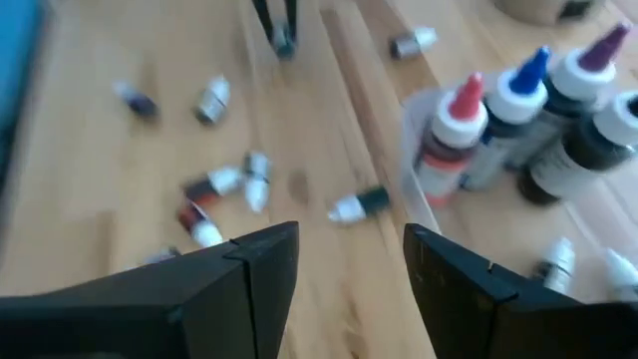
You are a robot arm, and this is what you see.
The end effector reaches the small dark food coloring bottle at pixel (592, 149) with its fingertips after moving 0.145 m to the right, 0.007 m up and 0.086 m forward.
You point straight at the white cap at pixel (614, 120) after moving 0.147 m to the right and 0.025 m up.
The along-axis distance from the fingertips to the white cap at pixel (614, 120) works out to 0.079 m.
